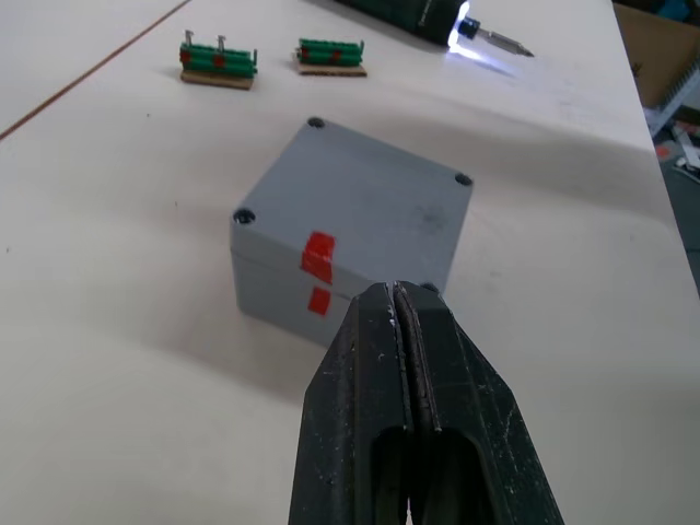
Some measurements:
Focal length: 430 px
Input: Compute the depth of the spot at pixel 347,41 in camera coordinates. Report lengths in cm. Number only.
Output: 34.5
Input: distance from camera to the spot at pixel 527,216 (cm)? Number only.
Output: 25.8
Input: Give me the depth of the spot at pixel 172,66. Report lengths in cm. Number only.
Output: 28.1
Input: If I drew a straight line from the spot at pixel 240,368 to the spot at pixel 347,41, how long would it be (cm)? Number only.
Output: 28.4
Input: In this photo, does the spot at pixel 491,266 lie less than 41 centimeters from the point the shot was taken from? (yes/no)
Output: yes
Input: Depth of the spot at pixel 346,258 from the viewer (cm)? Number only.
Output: 14.3
